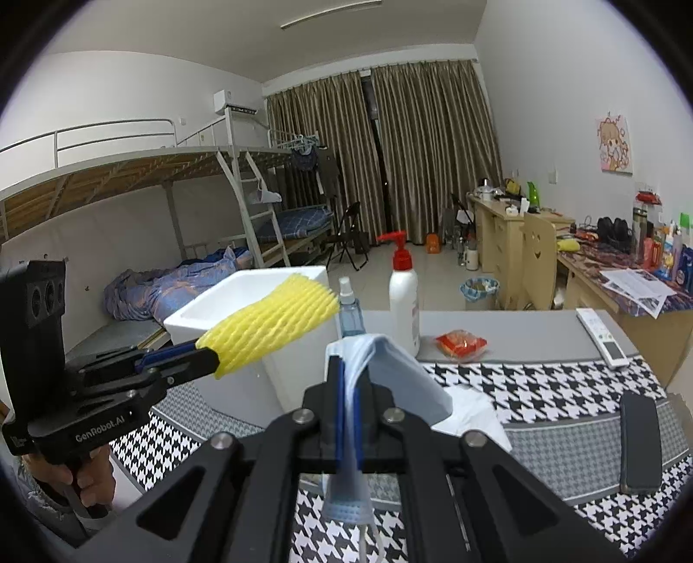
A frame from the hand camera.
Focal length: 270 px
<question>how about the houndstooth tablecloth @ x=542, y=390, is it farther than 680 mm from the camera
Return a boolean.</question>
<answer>False</answer>
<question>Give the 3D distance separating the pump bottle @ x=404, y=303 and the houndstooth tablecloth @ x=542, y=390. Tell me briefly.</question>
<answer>~243 mm</answer>
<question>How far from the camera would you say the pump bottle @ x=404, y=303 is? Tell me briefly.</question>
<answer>358 mm from the camera.</answer>
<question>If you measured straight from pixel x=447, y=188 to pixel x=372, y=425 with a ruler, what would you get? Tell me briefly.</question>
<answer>Roughly 3846 mm in a straight line.</answer>
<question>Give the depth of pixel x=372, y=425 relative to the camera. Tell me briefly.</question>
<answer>Maybe 76 mm.</answer>
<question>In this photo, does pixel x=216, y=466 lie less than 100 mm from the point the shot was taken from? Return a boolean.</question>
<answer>True</answer>
